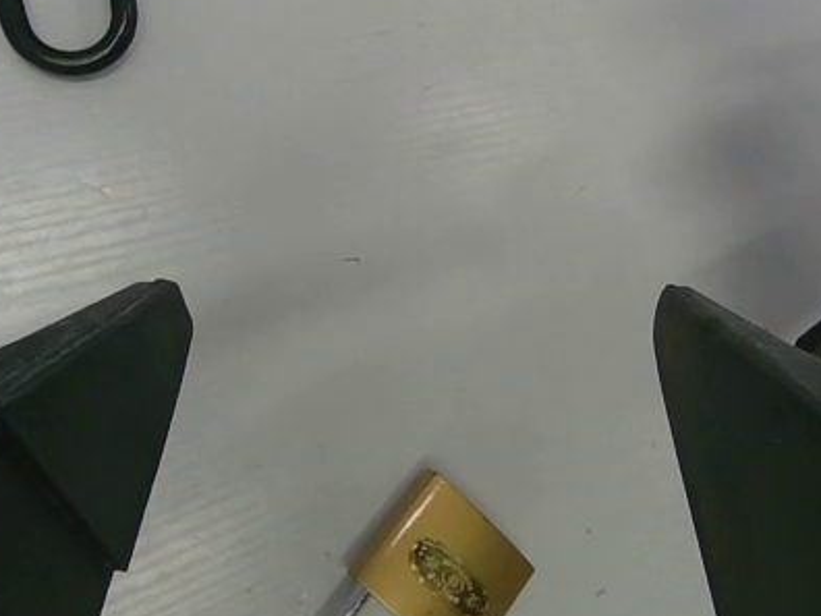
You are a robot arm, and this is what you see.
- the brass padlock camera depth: 0.279 meters
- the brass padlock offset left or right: right: 0.004 meters
